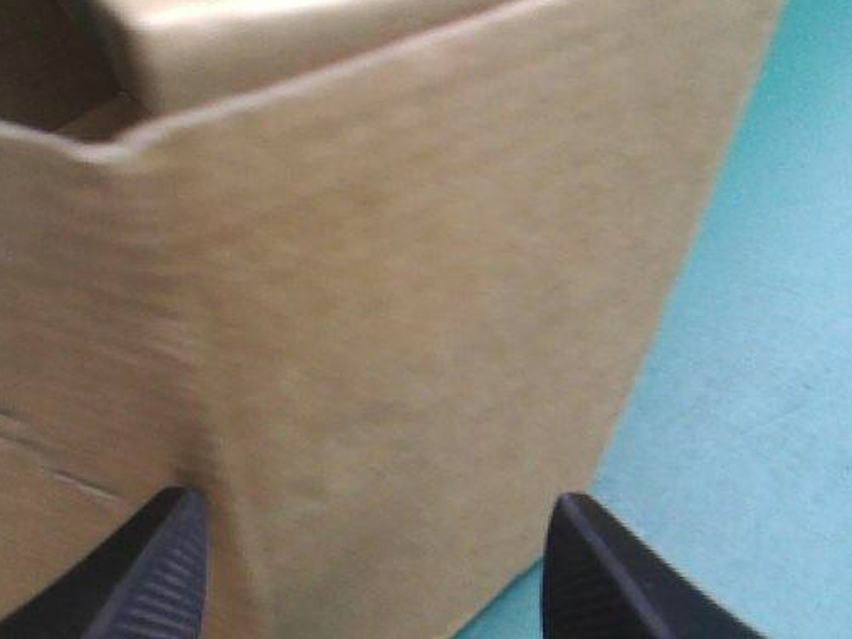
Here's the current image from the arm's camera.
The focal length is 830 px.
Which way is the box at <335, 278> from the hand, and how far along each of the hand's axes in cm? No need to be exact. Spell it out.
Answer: one centimetre left, four centimetres up, zero centimetres forward
